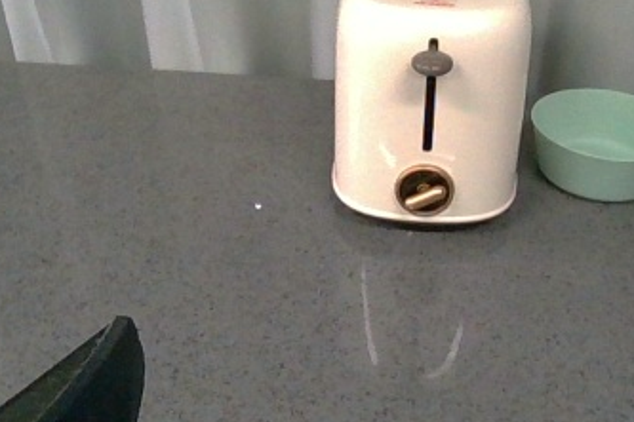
fingertips to the toaster along approach axis (meters) ... 0.352
